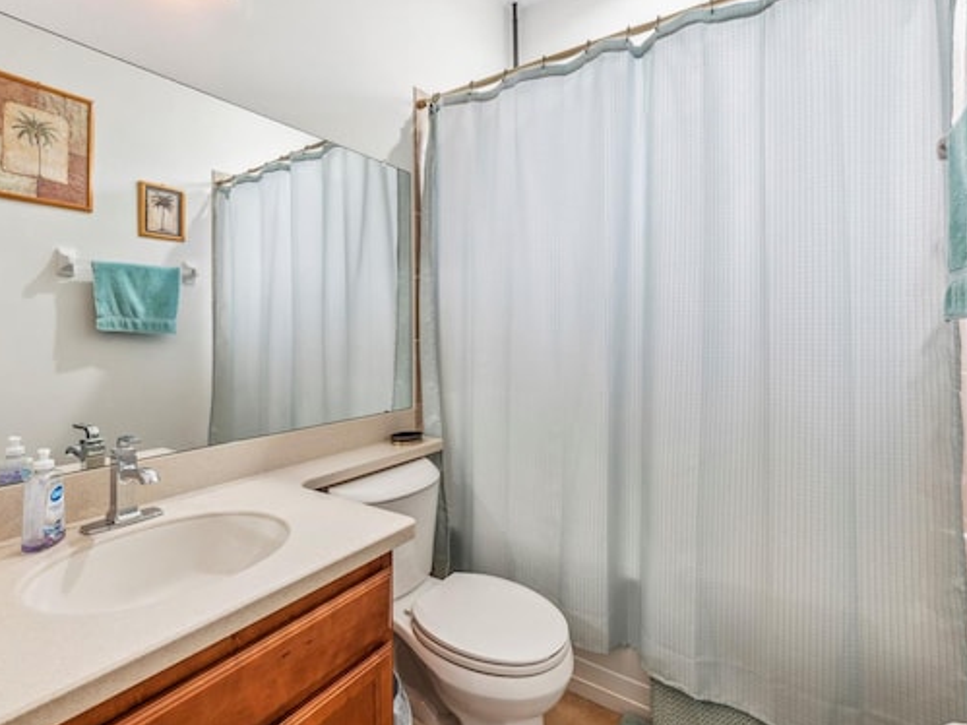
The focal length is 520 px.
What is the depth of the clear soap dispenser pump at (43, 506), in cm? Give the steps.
Endpoints: (43, 448), (43, 549)
Real size ≈ 18.2 cm
Size in the image = 549 − 448 = 101 px
Depth = focal length × real size / size in the image = 520 × 18.2 / 101 = 93.7 cm
